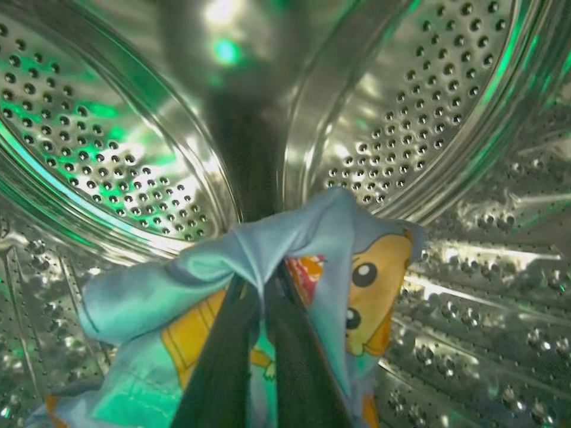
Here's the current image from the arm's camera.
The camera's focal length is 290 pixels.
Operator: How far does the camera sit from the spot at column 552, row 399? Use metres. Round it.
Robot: Maybe 0.18 m.
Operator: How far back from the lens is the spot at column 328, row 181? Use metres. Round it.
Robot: Roughly 0.32 m from the viewpoint.
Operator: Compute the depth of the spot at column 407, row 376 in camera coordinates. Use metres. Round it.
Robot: 0.25 m.
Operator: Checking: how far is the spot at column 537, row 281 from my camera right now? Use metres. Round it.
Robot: About 0.22 m.
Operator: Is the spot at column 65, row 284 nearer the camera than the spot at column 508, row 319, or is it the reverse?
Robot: The spot at column 508, row 319 is nearer.
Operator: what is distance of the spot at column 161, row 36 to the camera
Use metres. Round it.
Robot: Around 0.21 m.
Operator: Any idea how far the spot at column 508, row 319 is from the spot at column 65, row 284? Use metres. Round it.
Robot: Approximately 0.38 m.
